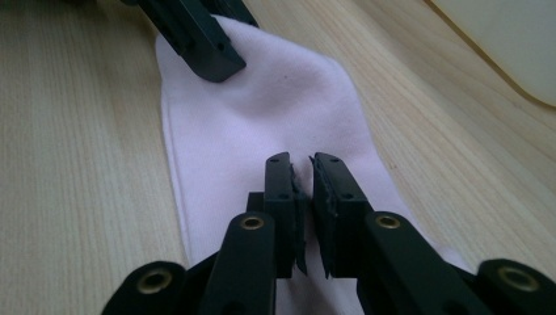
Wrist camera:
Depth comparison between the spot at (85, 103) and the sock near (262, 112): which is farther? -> spot at (85, 103)
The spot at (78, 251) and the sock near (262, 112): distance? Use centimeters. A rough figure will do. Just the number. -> 9
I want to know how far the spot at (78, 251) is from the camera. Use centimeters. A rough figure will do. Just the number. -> 10
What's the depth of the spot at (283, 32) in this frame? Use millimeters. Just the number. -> 163
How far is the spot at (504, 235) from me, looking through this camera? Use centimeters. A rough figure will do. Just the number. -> 11
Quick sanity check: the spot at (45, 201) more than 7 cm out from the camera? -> yes
